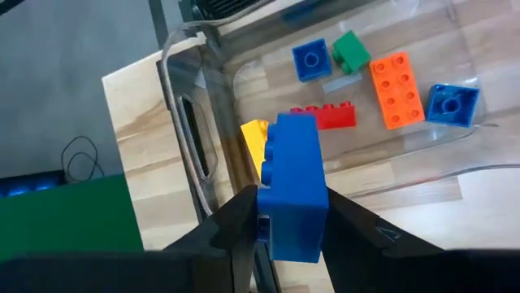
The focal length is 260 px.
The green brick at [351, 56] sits 23.3 cm from the camera.
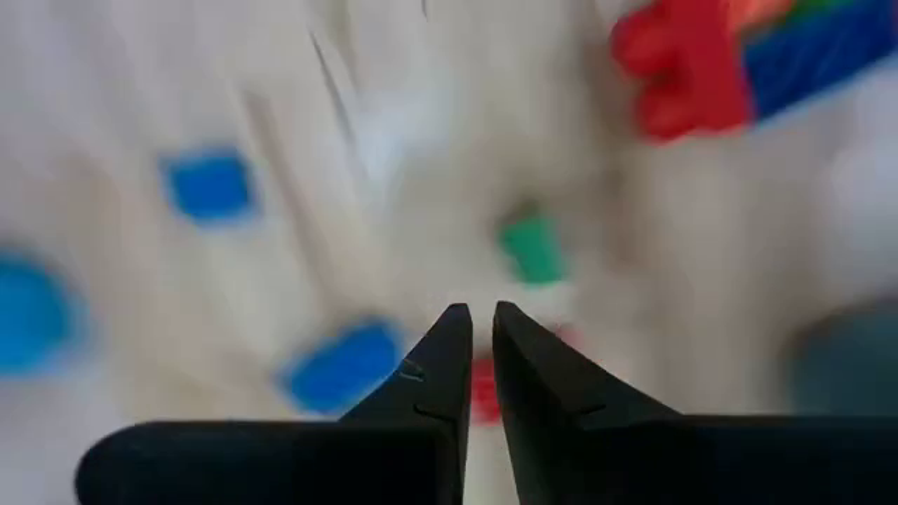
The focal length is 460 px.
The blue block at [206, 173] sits 22.2 cm from the camera.
